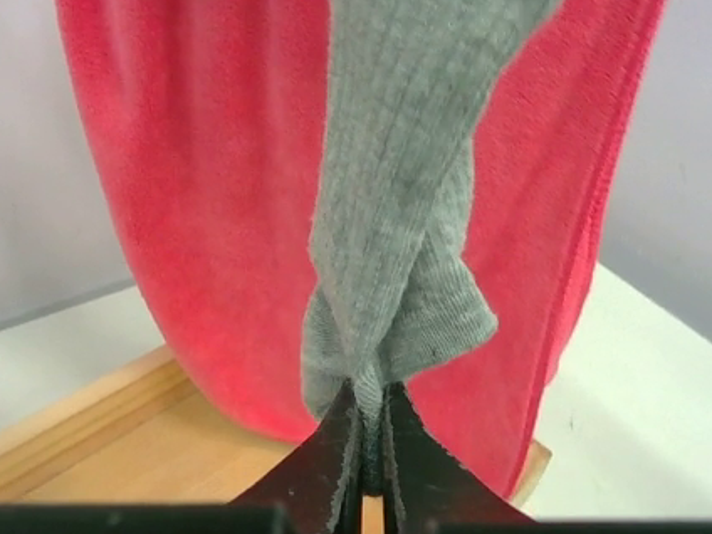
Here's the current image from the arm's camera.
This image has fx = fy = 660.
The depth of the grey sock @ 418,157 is 114 mm.
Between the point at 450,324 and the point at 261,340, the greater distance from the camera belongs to the point at 261,340.
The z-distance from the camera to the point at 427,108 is 110 mm.
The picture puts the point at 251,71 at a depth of 289 mm.
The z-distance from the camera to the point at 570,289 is 296 mm.
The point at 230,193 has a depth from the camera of 331 mm.
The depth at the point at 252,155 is 315 mm.
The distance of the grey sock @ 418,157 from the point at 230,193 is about 230 mm.
